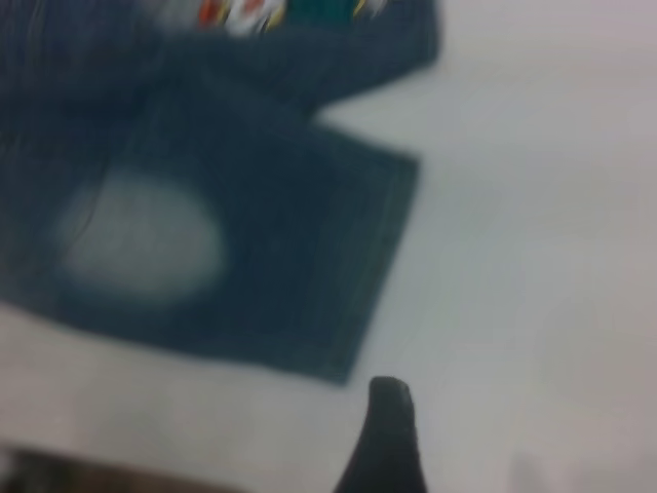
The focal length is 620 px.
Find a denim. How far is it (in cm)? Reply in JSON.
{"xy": [183, 216], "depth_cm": 52.1}
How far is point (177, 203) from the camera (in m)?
0.524
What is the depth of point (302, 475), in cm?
42.4
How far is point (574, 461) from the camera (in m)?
0.404
